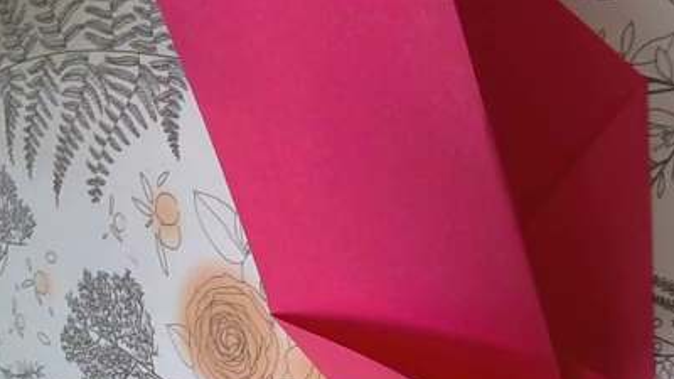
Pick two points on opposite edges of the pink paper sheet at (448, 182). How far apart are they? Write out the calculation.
True size ~ 9.2 cm
Endpoints: (253, 255), (645, 110)
Size in the image = sqrt((645 - 253)**2 + (255 - 110)**2) = 418 px
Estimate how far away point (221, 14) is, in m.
0.137
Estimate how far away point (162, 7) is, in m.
0.154
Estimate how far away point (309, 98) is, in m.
0.128
